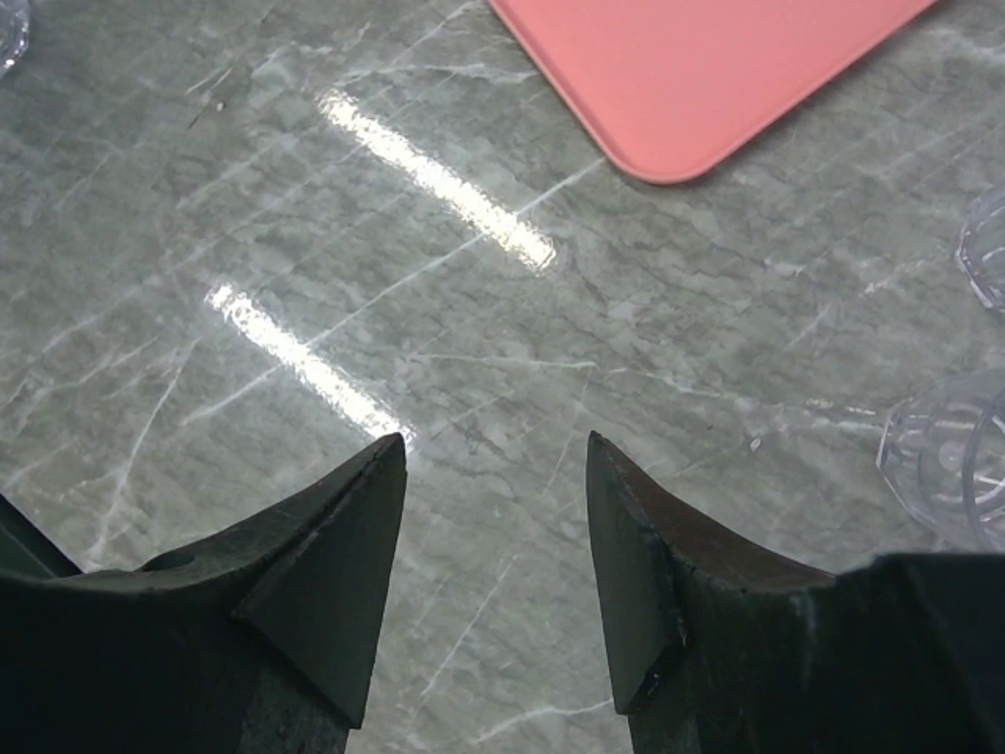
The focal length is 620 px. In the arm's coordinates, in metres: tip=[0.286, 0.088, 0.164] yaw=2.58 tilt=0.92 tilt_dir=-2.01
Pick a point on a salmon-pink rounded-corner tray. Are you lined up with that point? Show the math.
Salmon-pink rounded-corner tray: at (671, 82)
Going straight down, the gripper lands at: (557, 423)
Error right in the image ≈ 0.055 m
Error up in the image ≈ 0.162 m
Image right, in the arm's axes = (cos(yaw), sin(yaw)) = (cos(2.58), sin(2.58)) = (-0.846, 0.533)
Image up, in the arm's axes = (-sin(yaw), cos(yaw)) = (-0.533, -0.846)
Move = error right × image right + error up × image up = 0.055 × (-0.846, 0.533) + 0.162 × (-0.533, -0.846) = (-0.133, -0.108) m
Target = tip + move = (0.286, 0.088) + (-0.133, -0.108) = (0.153, -0.020) m
Length of the move = √((-0.133)² + (-0.108)²) = 0.171 m
Lined up (within 0.02 m)? 0.171 ≥ 0.02, so no
